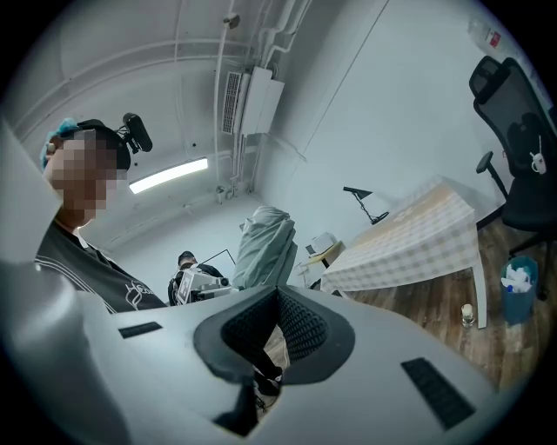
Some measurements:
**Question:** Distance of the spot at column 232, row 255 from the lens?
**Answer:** The spot at column 232, row 255 sits about 266.9cm away.

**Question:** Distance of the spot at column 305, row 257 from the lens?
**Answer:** The spot at column 305, row 257 sits about 294.6cm away.

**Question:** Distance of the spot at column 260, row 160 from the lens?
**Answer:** The spot at column 260, row 160 sits about 281.4cm away.

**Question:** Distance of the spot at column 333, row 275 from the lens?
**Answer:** The spot at column 333, row 275 sits about 86.5cm away.

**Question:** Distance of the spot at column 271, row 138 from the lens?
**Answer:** The spot at column 271, row 138 sits about 216.8cm away.

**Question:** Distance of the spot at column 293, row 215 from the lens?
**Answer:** The spot at column 293, row 215 sits about 274.0cm away.

